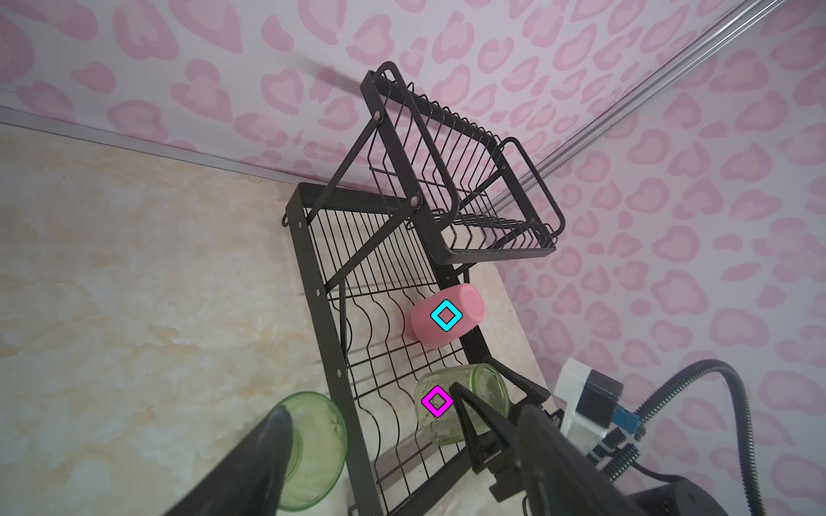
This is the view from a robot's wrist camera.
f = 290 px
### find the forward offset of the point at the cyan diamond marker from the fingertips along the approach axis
roughly 29.1 centimetres

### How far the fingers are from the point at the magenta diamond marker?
roughly 28.0 centimetres

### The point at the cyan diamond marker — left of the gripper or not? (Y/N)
N

